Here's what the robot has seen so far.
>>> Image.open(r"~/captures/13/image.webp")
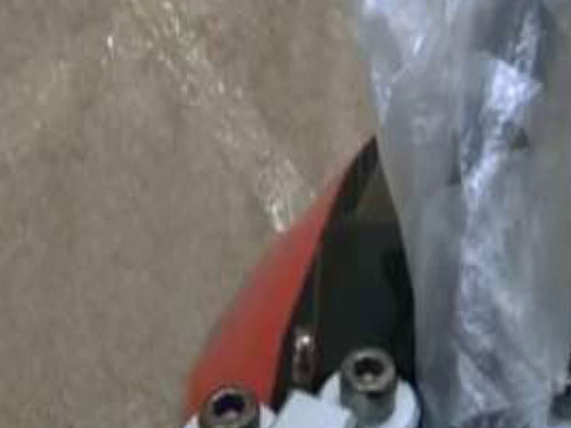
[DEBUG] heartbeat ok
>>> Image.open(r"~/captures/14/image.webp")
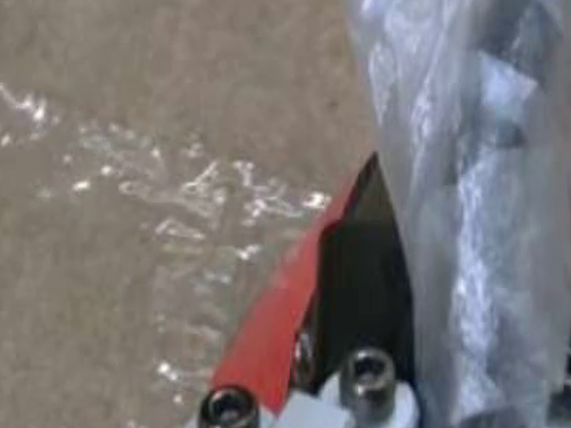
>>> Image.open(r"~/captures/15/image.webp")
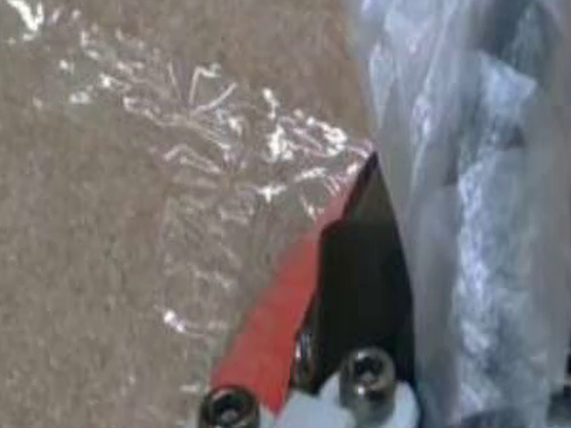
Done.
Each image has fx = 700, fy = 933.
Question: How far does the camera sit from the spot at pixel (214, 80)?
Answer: 37.0 cm

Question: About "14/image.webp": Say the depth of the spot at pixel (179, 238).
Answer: 41.1 cm

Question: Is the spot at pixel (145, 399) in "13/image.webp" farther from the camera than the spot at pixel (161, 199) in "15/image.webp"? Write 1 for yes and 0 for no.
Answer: 1

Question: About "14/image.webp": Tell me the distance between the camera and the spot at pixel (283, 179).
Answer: 43.7 cm

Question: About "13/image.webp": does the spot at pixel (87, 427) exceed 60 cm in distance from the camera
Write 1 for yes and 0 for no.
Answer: 0

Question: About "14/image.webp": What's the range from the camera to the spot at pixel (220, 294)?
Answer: 40.8 cm

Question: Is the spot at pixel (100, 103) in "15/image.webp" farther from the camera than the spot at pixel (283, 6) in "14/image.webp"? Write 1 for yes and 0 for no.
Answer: 0

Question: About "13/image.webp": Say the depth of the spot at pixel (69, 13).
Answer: 55.1 cm

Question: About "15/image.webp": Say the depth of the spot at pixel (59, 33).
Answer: 35.2 cm

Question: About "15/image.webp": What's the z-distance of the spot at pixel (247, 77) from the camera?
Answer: 37.5 cm

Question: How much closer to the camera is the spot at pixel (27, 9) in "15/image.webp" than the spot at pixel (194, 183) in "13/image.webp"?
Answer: 17.3 cm

